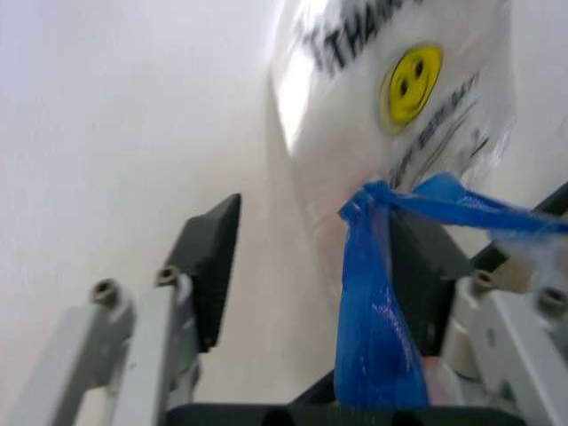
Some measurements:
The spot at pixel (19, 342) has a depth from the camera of 32 cm.
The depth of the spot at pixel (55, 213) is 30 cm.
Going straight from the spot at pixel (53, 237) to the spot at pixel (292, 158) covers 26 cm.
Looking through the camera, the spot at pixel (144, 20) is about 27 cm away.
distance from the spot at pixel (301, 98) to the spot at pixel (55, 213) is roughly 27 cm
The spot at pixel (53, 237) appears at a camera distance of 30 cm.
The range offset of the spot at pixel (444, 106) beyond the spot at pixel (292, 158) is 8 cm.
